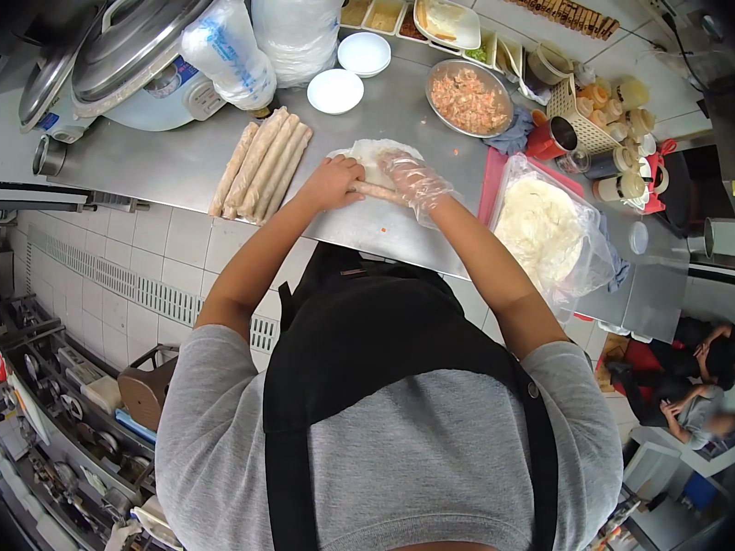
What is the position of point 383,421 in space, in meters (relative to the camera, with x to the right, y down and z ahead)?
(0.011, 0.101, 0.176)

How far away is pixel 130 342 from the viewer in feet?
4.33

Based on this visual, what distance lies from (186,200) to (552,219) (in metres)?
0.84

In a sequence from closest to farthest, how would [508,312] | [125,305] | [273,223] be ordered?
[508,312], [273,223], [125,305]

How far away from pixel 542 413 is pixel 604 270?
479 millimetres

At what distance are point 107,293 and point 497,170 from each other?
7.319ft

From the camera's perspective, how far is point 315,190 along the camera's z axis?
0.45m

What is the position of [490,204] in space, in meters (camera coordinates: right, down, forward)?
(0.259, -0.151, 0.544)

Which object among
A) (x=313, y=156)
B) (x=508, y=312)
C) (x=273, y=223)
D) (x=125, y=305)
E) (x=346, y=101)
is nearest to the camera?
(x=508, y=312)

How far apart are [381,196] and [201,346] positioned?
0.40 metres

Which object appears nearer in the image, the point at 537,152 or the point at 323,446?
the point at 323,446

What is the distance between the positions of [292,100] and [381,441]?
630mm

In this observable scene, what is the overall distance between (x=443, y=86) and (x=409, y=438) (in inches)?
24.29

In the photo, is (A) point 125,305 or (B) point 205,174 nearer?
(B) point 205,174

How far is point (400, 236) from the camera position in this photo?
1.833ft

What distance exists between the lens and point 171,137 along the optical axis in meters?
0.50

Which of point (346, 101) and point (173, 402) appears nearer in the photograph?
point (173, 402)

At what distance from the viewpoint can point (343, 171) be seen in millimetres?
465

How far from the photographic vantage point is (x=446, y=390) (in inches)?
8.09

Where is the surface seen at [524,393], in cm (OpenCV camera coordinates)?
(13.1, 9.9, 19.4)

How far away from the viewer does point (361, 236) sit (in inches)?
21.55

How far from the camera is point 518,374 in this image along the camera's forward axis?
0.708 feet

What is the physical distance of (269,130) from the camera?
1.468ft
